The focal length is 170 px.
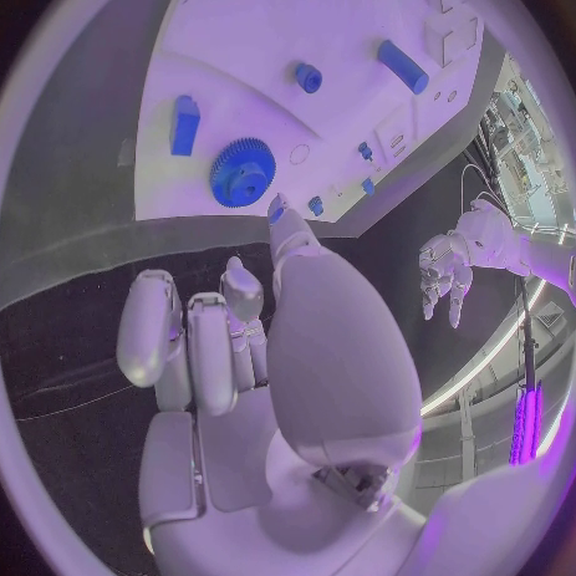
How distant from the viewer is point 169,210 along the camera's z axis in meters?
0.127

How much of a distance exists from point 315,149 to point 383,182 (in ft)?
0.866

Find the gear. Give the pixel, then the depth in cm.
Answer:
(244, 172), 11.7 cm

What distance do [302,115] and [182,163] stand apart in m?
0.095

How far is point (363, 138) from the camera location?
6.63 inches

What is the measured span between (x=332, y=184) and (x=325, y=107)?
145 mm

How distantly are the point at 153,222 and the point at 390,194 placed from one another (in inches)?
21.83

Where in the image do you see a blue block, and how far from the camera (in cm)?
(183, 126), 5.8 cm

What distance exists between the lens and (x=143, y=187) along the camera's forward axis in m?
0.091

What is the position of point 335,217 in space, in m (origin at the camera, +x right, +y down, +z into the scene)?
(0.113, -0.135, 0.377)

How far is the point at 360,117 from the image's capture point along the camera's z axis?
13.5 centimetres

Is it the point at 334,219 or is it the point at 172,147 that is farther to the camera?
the point at 334,219

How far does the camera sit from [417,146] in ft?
0.745

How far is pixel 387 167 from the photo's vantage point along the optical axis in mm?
262

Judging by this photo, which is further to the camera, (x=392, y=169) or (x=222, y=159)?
(x=392, y=169)

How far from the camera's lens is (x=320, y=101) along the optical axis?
9.4 cm

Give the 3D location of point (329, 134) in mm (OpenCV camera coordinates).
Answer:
(40, -116, 131)

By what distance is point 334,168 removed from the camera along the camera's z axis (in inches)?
7.98

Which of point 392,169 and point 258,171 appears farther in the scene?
point 392,169
